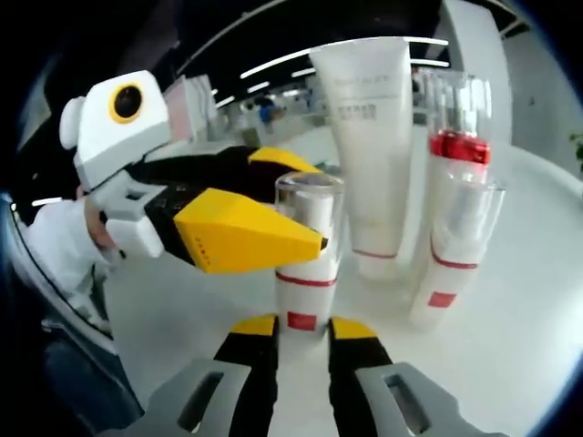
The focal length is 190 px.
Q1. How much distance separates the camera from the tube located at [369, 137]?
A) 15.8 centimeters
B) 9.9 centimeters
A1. B

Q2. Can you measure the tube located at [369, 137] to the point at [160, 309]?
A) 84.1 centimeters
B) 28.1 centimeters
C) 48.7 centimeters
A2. B

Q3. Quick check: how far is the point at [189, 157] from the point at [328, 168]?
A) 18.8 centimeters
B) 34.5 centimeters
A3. B

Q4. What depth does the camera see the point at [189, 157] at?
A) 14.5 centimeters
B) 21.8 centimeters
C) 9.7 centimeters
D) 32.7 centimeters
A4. C

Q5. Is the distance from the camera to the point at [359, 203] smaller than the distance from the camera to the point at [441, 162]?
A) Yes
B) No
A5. B

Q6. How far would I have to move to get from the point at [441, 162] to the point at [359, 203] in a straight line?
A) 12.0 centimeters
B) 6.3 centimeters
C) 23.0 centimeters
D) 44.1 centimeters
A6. B

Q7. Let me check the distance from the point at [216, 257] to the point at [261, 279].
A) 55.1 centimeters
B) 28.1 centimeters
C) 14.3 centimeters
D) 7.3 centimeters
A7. C

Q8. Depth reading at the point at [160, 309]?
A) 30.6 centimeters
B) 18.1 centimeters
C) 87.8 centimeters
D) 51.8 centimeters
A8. B

